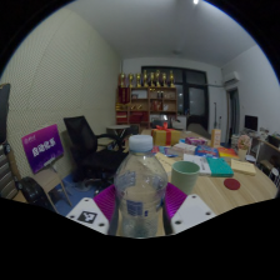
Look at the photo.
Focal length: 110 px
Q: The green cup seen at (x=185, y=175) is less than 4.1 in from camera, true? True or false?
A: false
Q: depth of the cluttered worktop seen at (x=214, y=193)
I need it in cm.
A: 27.3 cm
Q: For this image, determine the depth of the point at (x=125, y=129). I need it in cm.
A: 298.2 cm
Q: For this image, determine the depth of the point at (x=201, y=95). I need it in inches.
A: 126.4 in
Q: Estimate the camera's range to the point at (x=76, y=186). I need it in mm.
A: 1278 mm
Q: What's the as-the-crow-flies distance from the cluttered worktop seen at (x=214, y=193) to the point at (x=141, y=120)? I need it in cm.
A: 322.2 cm
